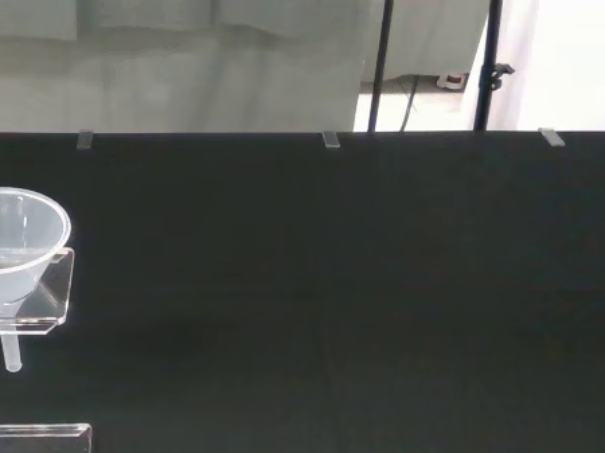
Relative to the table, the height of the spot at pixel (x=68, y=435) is 0 in.
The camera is 19 in above the table.
